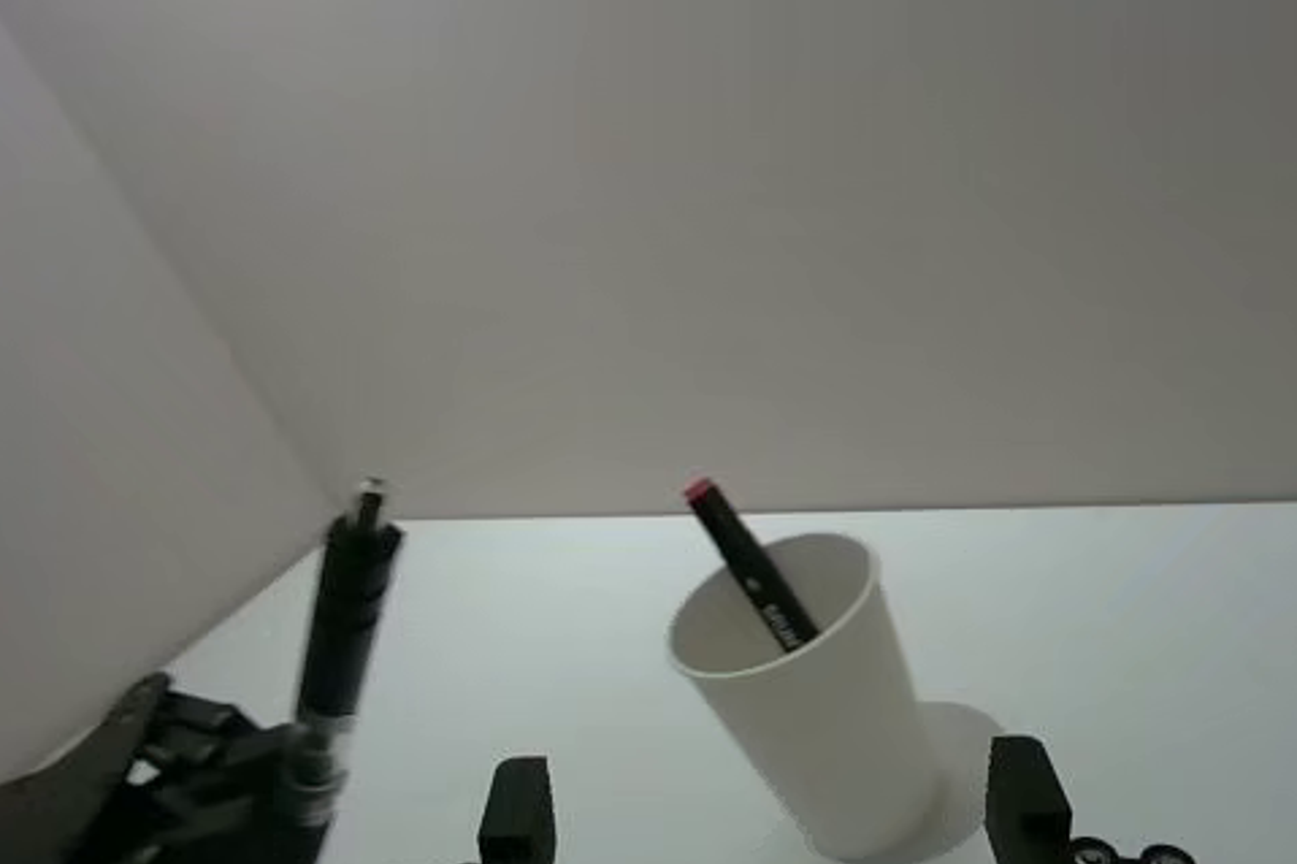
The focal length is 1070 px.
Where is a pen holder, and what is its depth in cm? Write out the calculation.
Location: (824, 721)
Opposite edges: (729, 727), (908, 673)
Size in the image = sqrt((908 - 729)**2 + (727 - 673)**2) = 187 px
Physical size ~ 7.2 cm
Distance = focal length * physical size / size in the image = 1070 * 7.2 / 187 = 41.2 cm
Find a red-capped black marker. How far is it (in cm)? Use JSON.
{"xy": [764, 586], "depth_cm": 43.2}
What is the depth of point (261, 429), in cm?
99.9
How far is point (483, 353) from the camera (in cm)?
79.2
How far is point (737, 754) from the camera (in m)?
0.53
